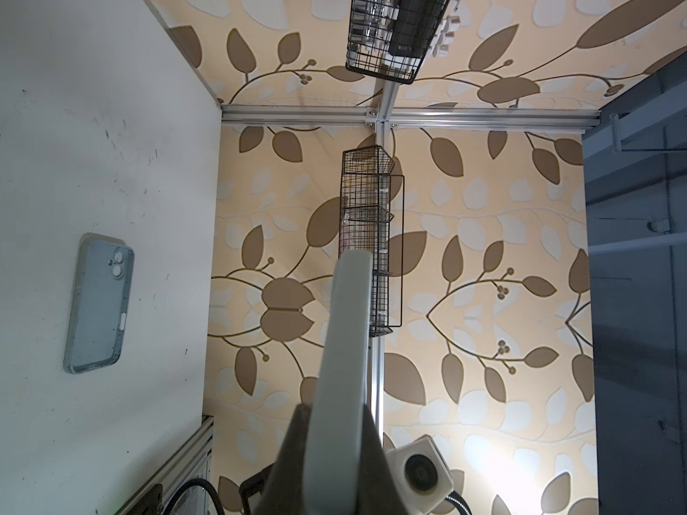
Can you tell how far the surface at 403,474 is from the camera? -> ~228 millimeters.
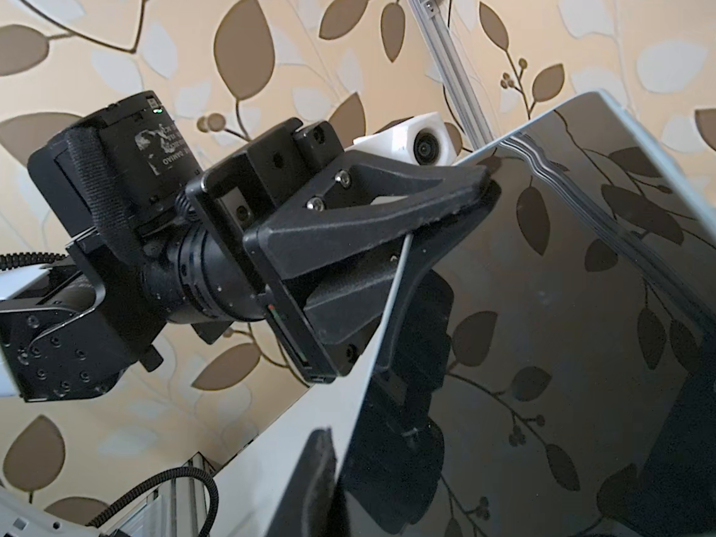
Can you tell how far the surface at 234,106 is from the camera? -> ~644 millimeters.
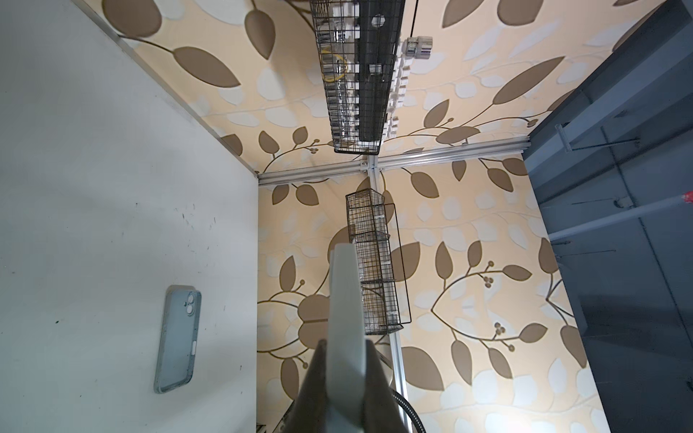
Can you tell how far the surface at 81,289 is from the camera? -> ~294 millimeters.
